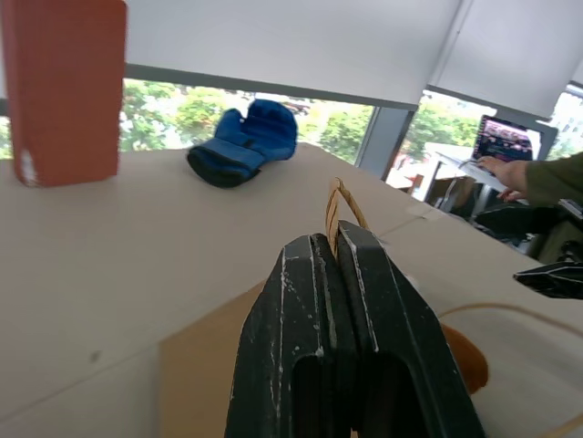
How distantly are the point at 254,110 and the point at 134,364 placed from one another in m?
0.592

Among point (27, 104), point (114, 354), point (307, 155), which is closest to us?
point (114, 354)

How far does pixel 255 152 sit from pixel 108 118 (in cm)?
25.0

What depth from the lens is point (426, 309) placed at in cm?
6.4

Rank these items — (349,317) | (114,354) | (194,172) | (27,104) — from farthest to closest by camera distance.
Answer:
(194,172) → (27,104) → (114,354) → (349,317)

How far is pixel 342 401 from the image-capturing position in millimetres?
60

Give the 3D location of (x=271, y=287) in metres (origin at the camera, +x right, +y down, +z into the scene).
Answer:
(-0.004, 0.013, 0.069)

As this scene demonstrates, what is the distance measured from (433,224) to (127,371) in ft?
2.005

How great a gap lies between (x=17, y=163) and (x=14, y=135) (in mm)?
36

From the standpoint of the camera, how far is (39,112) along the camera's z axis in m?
0.413

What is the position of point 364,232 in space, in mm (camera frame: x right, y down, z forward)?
(17, 3, 85)

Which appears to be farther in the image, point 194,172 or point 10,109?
point 194,172

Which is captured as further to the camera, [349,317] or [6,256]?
[6,256]

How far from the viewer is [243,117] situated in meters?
0.782

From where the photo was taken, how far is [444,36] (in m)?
1.257

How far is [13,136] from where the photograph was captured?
1.438 feet

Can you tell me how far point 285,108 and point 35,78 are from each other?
1.480 ft

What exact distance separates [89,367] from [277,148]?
1.842ft

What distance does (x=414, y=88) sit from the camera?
1.276 meters

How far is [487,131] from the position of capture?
1313 millimetres

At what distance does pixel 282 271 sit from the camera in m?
0.072

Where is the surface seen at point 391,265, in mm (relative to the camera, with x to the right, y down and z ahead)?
(19, 9, 72)

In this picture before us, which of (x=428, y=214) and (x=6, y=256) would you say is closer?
(x=6, y=256)
